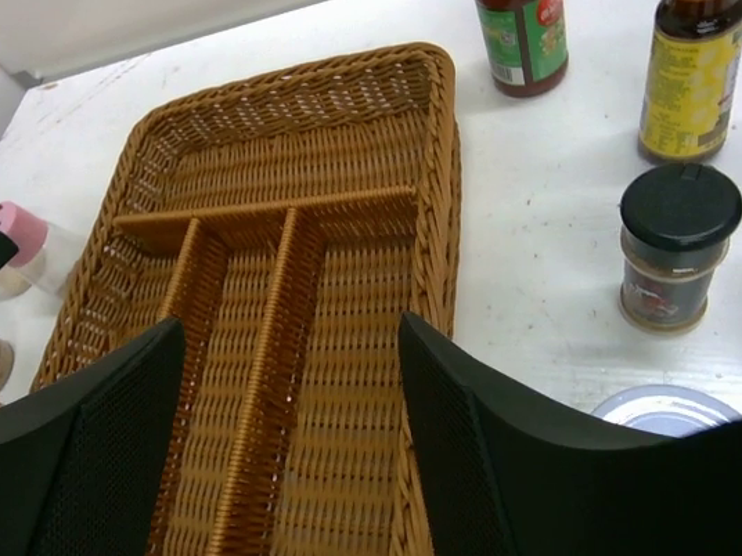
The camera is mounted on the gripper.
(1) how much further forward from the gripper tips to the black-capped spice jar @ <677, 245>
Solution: 2.2in.
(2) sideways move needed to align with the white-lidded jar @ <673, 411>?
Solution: 5.3in right.
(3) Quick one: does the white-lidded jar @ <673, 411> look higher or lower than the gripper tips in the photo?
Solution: Lower.
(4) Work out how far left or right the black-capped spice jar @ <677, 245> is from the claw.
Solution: 5.9in right.
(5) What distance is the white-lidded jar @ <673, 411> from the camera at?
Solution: 7.5in.
